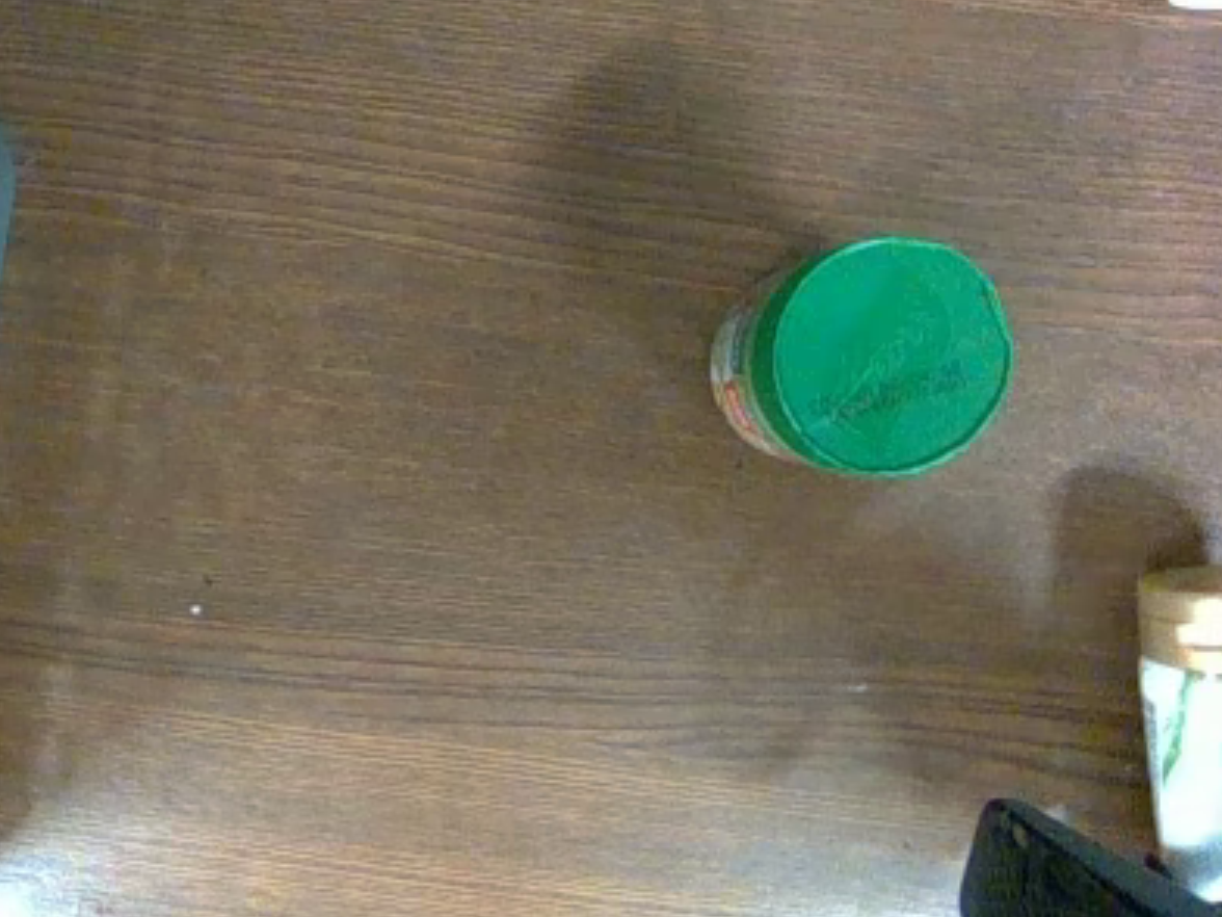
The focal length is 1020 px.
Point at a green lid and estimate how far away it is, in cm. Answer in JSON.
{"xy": [883, 338], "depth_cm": 27.7}
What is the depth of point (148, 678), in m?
0.38
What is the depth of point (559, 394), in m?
0.36
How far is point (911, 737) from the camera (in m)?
0.37
